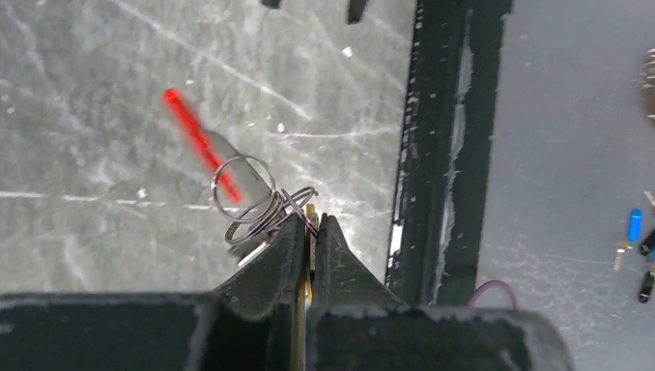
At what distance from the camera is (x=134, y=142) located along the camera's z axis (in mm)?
376

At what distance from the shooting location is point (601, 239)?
56.3cm

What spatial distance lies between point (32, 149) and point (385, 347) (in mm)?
410

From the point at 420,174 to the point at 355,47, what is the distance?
15.6 cm

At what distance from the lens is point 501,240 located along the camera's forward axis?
0.509 meters

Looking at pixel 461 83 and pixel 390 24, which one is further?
pixel 461 83

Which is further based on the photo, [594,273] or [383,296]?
[594,273]

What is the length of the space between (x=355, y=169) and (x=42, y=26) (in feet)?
1.012

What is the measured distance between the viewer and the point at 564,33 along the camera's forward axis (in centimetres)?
51.5

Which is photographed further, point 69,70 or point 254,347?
point 69,70

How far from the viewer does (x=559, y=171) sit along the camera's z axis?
530 mm

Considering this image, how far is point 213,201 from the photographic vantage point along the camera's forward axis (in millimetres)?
402

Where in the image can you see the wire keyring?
(265, 206)

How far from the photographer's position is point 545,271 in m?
0.536

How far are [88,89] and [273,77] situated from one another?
164 mm

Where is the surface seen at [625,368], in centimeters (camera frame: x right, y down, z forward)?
(43.3, 26.5, 60.0)

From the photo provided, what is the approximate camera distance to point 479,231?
497mm

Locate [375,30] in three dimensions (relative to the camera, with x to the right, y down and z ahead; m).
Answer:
(0.051, -0.165, 0.438)
